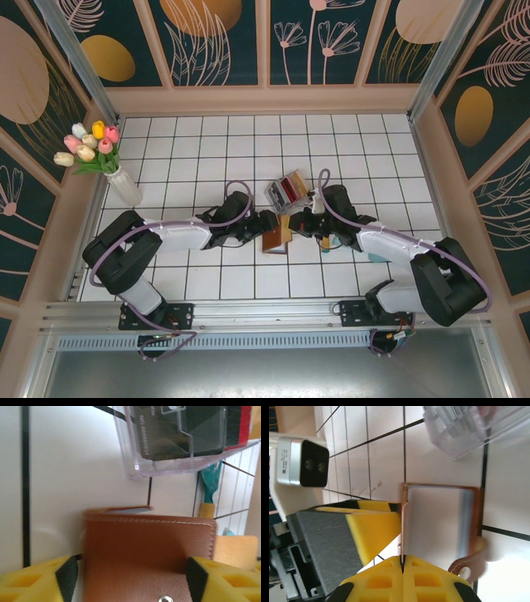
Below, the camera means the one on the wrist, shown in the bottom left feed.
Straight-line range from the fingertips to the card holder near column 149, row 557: 1.1 centimeters.
